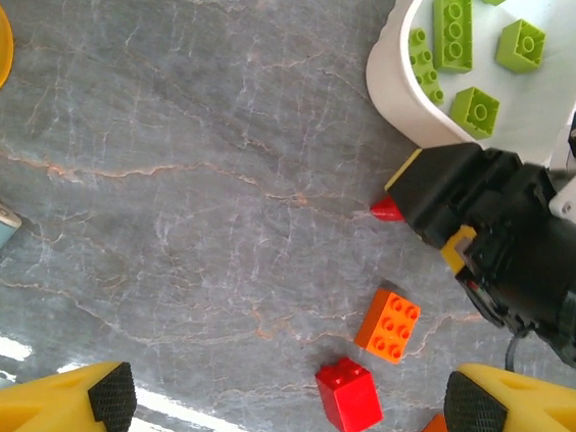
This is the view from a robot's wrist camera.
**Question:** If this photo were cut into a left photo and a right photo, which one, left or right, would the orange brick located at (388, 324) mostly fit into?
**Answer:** right

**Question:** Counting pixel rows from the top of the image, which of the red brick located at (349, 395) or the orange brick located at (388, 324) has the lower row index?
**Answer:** the orange brick

